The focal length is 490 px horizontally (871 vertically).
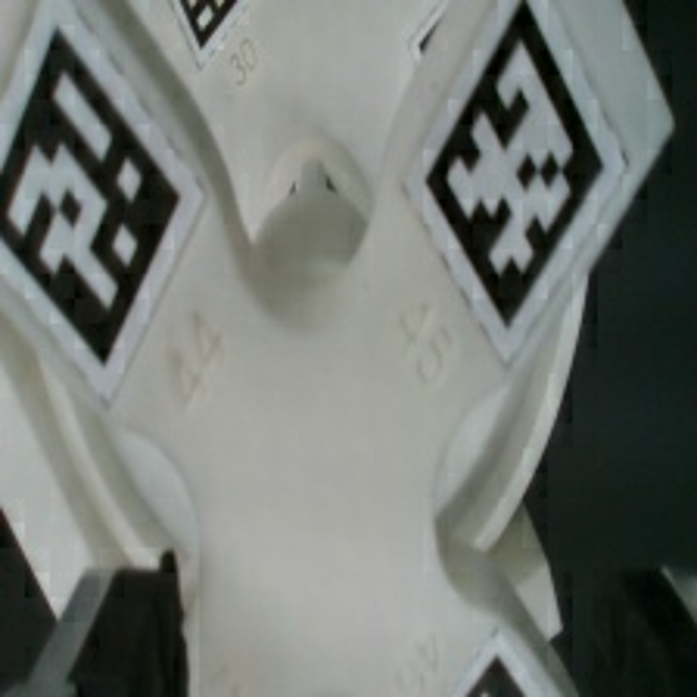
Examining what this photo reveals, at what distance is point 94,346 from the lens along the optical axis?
71mm

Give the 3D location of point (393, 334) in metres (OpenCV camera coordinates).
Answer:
(0.007, -0.001, 0.083)

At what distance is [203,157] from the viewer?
71 mm

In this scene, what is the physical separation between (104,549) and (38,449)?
3.2cm

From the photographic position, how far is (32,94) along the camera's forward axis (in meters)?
0.064

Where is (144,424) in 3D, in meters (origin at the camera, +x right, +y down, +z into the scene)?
(-0.032, 0.007, 0.076)

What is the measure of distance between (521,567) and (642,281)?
0.084 metres

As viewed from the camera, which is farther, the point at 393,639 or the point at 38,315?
the point at 393,639

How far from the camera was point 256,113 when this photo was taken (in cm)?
17.9

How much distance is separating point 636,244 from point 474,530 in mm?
94

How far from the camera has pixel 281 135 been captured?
0.182 meters

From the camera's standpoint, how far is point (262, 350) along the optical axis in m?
0.078

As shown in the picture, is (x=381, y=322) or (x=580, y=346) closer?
(x=381, y=322)

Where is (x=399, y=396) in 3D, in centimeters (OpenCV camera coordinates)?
(0.8, 0.5, 8.5)

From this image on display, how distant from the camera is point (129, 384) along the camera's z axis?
74 mm

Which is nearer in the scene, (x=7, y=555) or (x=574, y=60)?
(x=574, y=60)

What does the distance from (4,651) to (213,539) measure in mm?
198

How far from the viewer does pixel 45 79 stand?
0.208 feet

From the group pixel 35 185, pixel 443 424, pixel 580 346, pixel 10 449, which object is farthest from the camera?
pixel 580 346

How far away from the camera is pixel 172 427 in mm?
78

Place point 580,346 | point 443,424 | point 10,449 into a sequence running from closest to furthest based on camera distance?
point 443,424 < point 10,449 < point 580,346

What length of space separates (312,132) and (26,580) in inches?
6.52
